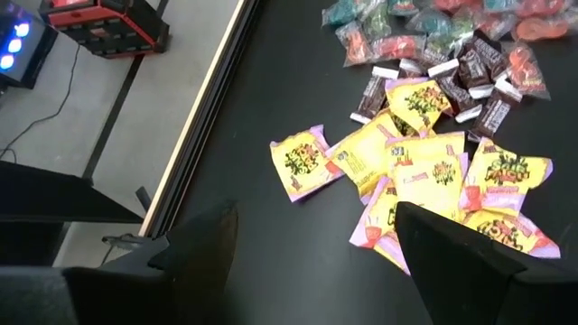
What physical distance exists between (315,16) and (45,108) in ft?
7.287

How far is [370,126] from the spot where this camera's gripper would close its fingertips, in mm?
231

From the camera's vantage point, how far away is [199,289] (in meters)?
0.073

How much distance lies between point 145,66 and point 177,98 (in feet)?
1.176

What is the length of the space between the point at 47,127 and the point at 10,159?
33.1 cm

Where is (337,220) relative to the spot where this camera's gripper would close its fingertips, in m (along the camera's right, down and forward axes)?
(0.043, 0.045, 0.229)

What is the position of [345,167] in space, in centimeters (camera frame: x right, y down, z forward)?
(6.0, 0.3, 33.0)

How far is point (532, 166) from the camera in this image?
0.904ft

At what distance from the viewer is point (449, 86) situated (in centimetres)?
32.6

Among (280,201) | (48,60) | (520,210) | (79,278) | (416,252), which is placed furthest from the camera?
(48,60)

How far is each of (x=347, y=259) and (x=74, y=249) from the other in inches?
66.96

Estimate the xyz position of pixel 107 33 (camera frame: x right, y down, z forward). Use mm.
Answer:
(-985, -704, 1550)

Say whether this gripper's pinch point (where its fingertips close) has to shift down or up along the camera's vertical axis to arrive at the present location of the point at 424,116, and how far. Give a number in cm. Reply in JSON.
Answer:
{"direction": "up", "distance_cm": 7.0}

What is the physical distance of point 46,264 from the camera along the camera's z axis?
4.912 ft

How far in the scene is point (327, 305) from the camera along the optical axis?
31.9 centimetres

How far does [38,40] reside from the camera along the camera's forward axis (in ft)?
6.537

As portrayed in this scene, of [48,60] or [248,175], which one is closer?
[248,175]

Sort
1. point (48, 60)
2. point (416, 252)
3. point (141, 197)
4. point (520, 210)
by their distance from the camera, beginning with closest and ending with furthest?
point (416, 252) < point (520, 210) < point (141, 197) < point (48, 60)

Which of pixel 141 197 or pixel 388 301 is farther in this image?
pixel 141 197

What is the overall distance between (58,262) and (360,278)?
1.800 meters

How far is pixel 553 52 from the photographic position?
1.035ft

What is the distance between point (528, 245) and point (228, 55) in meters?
0.423

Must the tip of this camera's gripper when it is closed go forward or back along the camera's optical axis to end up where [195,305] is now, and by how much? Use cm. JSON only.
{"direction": "back", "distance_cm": 3.9}

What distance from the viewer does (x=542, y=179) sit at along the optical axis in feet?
0.901

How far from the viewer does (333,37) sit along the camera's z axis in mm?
404

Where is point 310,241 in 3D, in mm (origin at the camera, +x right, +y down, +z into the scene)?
(22, 89, 342)

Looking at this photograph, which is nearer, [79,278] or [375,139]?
[79,278]
